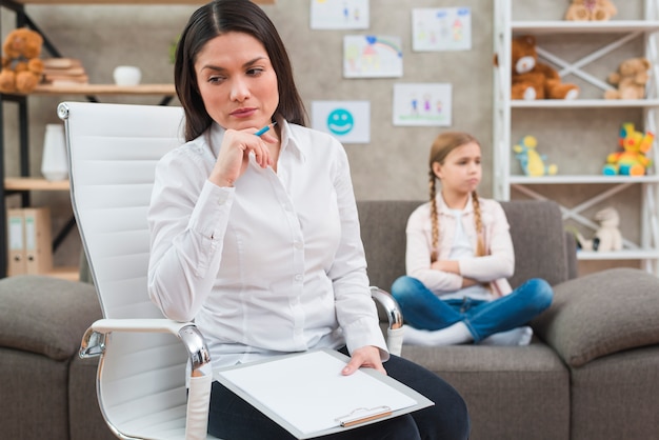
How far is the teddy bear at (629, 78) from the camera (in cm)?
386.5
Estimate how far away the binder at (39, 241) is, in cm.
380.7
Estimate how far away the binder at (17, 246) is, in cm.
379.5
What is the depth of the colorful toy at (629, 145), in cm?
387.9
